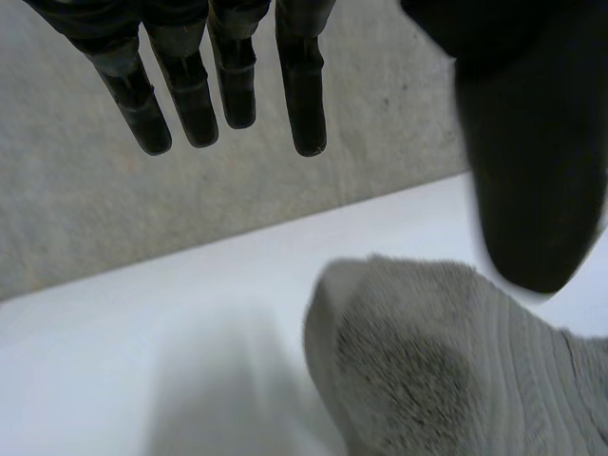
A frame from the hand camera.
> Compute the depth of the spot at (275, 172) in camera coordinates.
About 0.580 meters.
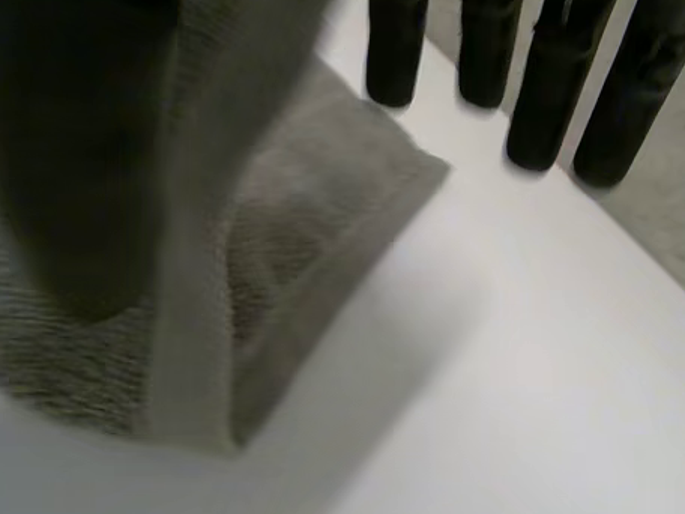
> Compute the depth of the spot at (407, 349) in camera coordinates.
About 0.238 meters.
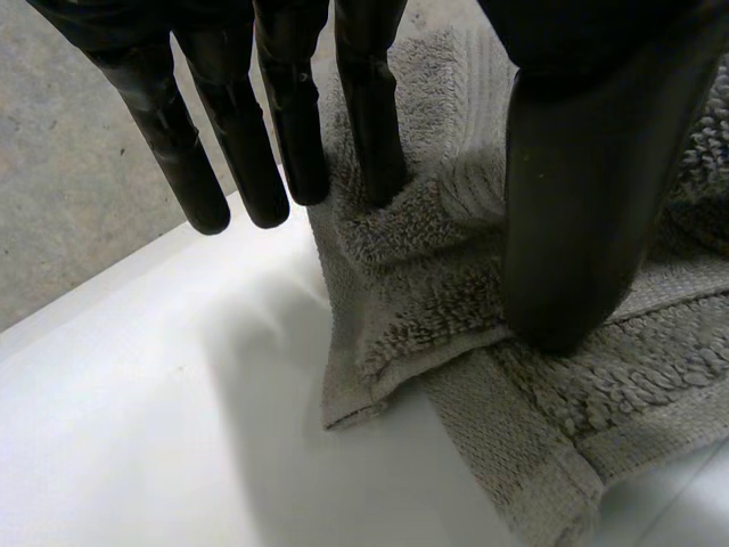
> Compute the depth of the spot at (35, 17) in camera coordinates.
About 0.431 meters.
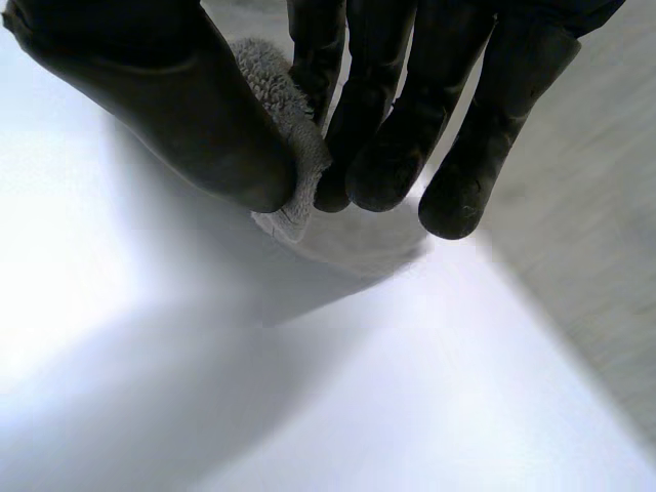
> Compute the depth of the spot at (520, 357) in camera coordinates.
About 0.423 meters.
